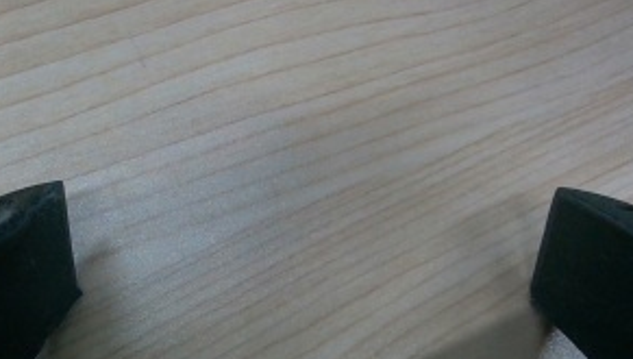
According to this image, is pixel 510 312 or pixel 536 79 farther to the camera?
pixel 536 79

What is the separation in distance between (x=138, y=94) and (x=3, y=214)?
5.4 centimetres

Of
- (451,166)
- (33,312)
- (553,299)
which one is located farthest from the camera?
(451,166)

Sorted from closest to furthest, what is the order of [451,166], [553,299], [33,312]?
[33,312] → [553,299] → [451,166]

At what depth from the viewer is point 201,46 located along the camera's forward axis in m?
0.121

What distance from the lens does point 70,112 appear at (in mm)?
108

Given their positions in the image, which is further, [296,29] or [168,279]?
[296,29]

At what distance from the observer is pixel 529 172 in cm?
11.5

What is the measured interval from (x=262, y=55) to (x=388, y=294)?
66mm

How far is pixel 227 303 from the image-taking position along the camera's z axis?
0.308 feet

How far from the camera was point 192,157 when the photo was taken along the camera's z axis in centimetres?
10.7

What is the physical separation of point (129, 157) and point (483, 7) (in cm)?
10.3

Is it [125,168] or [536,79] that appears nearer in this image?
[125,168]

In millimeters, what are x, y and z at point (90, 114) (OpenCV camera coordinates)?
(-55, -16, 109)

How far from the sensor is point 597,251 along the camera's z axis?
0.257 ft

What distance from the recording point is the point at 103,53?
117 mm

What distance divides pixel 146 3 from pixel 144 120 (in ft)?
0.124

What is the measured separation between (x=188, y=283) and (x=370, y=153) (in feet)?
0.167

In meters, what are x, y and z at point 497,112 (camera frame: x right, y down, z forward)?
(0.044, -0.016, 0.121)

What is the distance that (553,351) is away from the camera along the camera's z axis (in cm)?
9.8

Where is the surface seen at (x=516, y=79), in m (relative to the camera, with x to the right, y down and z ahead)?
(0.050, -0.025, 0.127)

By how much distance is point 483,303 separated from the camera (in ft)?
0.329

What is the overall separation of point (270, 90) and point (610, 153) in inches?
3.22
